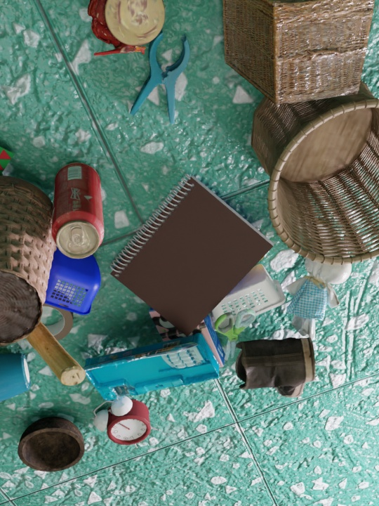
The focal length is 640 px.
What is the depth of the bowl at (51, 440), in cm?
120.7
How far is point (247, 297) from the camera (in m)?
1.040
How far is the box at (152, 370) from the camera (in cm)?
108.6
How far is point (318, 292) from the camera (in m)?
0.994
